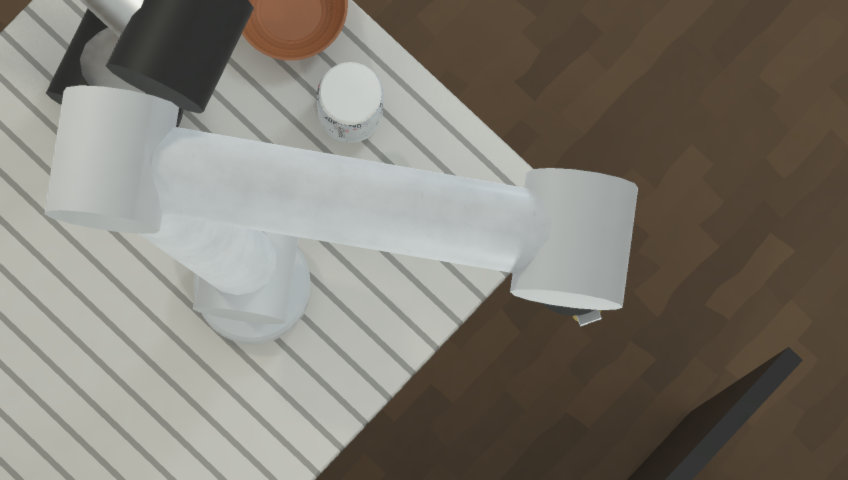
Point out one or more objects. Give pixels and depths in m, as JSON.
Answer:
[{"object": "jar", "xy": [350, 102], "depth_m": 2.982}]

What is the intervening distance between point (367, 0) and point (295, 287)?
32.21 inches

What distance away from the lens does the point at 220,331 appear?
3024 mm

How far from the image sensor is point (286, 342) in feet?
10.029

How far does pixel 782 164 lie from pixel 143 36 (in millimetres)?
1442

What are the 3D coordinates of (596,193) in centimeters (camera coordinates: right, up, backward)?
(14.5, 3.9, -236.0)

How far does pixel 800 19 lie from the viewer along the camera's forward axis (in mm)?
3768

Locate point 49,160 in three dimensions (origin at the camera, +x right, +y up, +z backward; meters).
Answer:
(-0.412, 0.087, -3.078)

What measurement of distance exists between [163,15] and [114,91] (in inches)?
8.84

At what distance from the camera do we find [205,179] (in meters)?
2.305

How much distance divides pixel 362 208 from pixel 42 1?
890 mm

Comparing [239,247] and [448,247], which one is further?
[239,247]

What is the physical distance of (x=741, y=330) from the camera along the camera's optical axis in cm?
370.6

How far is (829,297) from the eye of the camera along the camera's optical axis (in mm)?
3716

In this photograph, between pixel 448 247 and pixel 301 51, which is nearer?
pixel 448 247

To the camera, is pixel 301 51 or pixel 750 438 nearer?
pixel 301 51

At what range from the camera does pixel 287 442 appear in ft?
9.978

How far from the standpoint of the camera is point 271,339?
3.039 m
